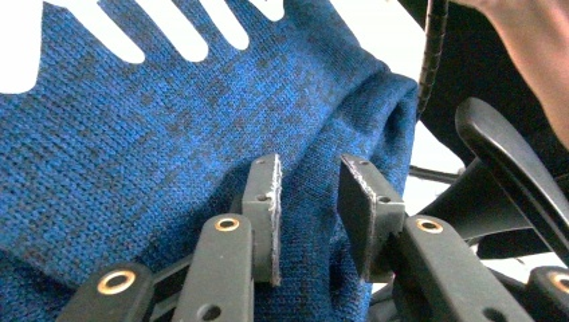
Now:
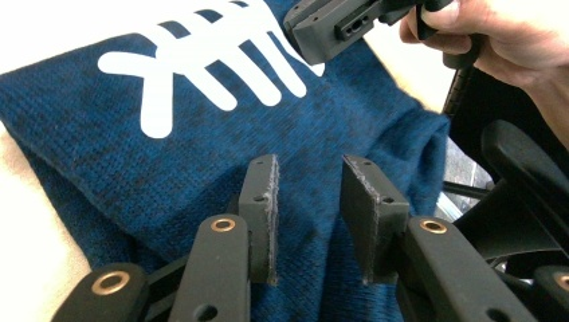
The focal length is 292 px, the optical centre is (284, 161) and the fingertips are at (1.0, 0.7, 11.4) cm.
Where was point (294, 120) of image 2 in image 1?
[227, 81]
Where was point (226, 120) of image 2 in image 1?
[128, 76]
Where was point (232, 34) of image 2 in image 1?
out of view
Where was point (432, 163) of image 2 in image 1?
[400, 130]
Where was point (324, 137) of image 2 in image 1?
[265, 106]
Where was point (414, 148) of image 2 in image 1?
[378, 117]
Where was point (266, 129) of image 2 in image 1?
[189, 92]
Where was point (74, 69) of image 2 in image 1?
out of view
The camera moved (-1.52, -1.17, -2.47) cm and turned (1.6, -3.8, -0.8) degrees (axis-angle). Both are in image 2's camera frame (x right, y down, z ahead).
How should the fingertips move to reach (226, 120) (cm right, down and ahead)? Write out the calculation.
Same point in image 1: (128, 76)
Lens distortion: small
Without the rotation = (128, 76) rotated by (-1.6, 3.8, 0.8) degrees = (154, 85)
Shift in x = 154 - 226 = -72 px
Pixels from centre = 154 - 284 = -130 px
Depth = (focal length * move right - pixels from centre * move ahead) / shift = (292 * (-1.52) - (-130) * (-2.47)) / (-72) = (-443.84 - 321.1) / (-72) = -764.94 / (-72) = 10.6 cm
Right of the camera = (x - centre x) * depth / focal length = (226 - 284) * 10.6 / 292 = -2.1 cm
Down from the camera = (y - centre y) * depth / focal length = (120 - 161) * 10.6 / 292 = -1.5 cm
Offset = (right, down, depth) - fingertips = (-2.1, -1.5, 10.6) - (1.0, 0.7, 11.4) = (-3.1, -2.2, -0.8) cm
Between the fingers? no
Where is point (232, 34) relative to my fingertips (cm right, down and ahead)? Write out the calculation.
Same point in image 1: out of view, so can't triangulate
Depth: about 13.8 cm
Right of the camera = (x - centre x) * depth / focal length = (232 - 284) * 13.8 / 292 = -2.5 cm
Down from the camera = (y - centre y) * depth / focal length = (34 - 161) * 13.8 / 292 = -6.0 cm
Offset = (right, down, depth) - fingertips = (-2.5, -6.0, 13.8) - (1.0, 0.7, 11.4) = (-3.5, -6.7, 2.4) cm
Between the fingers? no
